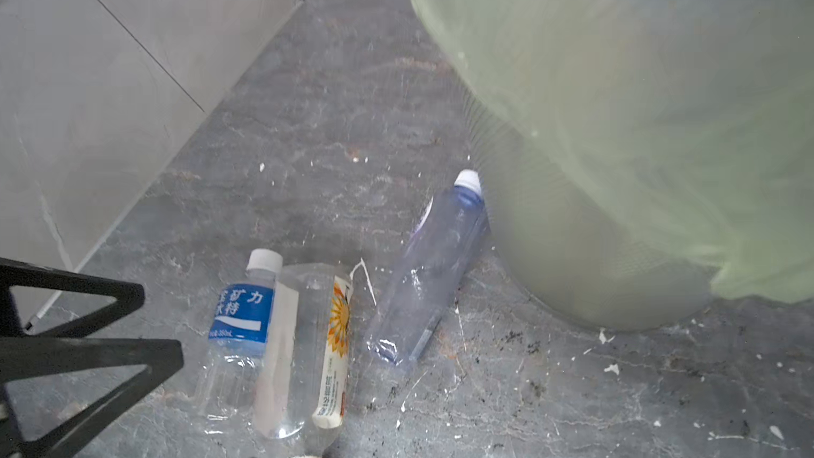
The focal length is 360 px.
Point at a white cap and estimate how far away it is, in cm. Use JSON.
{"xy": [468, 180], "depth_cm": 33.8}
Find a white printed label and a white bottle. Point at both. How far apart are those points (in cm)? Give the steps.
White printed label: pixel (329, 415), depth ≈ 29.0 cm
White bottle: pixel (304, 378), depth ≈ 28.3 cm
Difference across the image ≈ 3.5 cm
Depth difference = 29.0 - 28.3 = 0.7 cm
Straight-line distance = √(difference across the image² + depth difference²) = √(3.5² + 0.7²) = 3.6 cm
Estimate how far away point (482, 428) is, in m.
0.30
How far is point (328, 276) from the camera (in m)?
0.31
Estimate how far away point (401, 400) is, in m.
0.32
